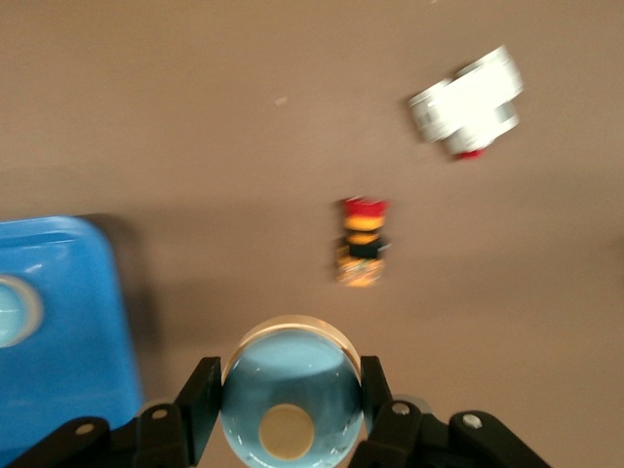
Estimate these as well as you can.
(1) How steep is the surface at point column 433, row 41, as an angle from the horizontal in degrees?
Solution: Roughly 0°.
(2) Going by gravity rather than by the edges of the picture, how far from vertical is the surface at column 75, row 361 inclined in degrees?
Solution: Roughly 89°.
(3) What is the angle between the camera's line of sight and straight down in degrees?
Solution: Roughly 10°.
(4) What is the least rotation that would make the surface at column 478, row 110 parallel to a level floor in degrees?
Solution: Roughly 1°.
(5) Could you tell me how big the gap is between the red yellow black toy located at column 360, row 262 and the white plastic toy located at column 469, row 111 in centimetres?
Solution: Roughly 7.2 cm.
